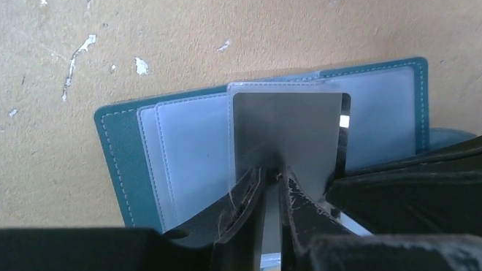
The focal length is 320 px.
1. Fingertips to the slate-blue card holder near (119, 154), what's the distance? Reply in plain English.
Close to 0.069 m.
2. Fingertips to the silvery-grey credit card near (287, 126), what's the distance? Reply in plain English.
Close to 0.024 m.
